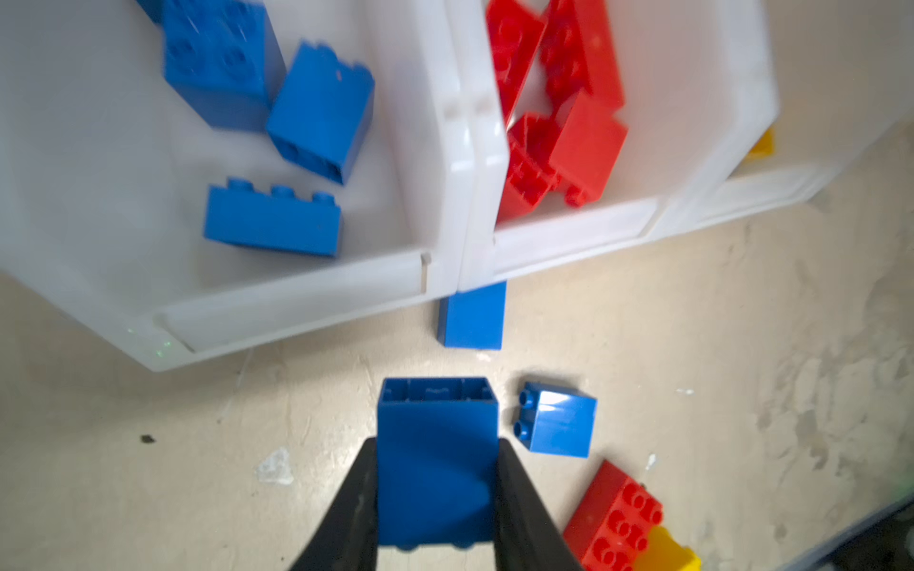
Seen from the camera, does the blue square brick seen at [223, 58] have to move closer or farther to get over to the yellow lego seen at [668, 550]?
farther
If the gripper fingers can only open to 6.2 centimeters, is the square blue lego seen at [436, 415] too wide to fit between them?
Nope.
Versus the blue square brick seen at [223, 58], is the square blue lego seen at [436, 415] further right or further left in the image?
right
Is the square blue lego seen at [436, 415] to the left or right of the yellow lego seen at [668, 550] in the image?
left
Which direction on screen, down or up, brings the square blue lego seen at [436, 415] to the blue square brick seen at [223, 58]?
up
